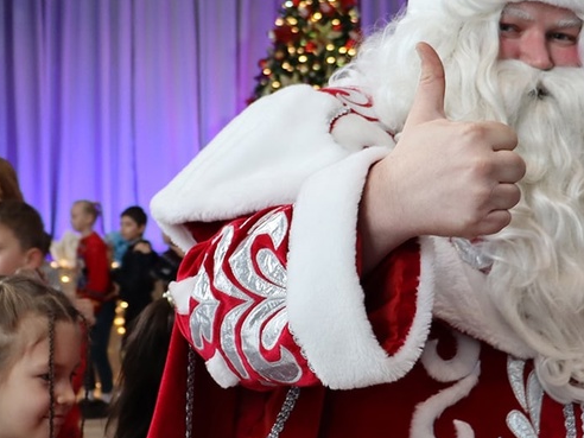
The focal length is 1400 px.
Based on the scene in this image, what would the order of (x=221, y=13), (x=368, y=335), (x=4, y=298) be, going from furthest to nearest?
(x=221, y=13), (x=4, y=298), (x=368, y=335)

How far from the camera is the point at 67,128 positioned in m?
11.8

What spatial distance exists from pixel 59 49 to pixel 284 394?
1076 cm

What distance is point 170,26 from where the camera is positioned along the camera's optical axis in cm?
1209

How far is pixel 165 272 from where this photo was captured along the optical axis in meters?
9.20

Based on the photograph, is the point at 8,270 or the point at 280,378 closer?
the point at 280,378

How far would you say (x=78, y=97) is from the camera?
11.9 metres

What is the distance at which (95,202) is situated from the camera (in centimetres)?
1098

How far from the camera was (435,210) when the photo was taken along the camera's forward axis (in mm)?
1167

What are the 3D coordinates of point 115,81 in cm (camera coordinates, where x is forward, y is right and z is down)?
(1200, -151, -117)

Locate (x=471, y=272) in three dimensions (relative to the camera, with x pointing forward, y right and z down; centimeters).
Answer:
(136, 17, 5)

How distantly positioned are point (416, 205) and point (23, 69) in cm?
1087

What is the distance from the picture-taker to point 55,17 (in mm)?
11831

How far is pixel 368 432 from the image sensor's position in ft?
4.53

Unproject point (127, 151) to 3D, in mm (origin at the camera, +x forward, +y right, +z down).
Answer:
(11958, -1406, -576)

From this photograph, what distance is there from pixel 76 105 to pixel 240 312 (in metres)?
10.8

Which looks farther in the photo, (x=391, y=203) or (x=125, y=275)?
(x=125, y=275)

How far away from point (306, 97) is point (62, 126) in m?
10.5

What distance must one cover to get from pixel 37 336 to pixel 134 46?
10271 millimetres

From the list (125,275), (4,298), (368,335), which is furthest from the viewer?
(125,275)

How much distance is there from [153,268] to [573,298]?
8.25 metres

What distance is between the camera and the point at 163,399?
1.41m

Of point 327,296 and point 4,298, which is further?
point 4,298
